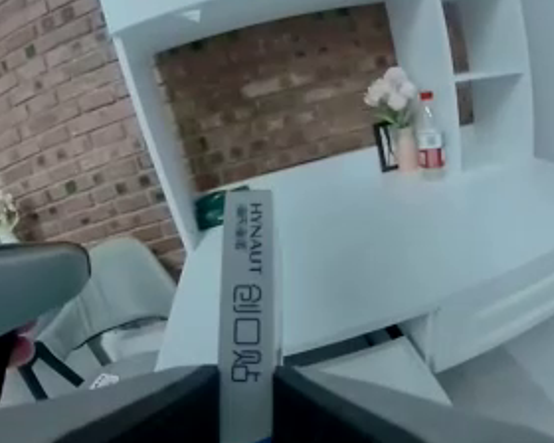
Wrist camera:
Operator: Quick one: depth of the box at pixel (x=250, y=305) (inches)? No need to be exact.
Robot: approx. 4in
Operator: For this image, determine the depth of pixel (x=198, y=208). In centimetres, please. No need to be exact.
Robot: approx. 80cm
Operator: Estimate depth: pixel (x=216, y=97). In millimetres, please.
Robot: approx. 843mm
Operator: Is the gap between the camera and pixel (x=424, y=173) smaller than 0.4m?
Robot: no
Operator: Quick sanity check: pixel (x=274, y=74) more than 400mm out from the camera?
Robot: yes
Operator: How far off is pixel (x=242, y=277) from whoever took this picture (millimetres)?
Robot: approx. 113mm
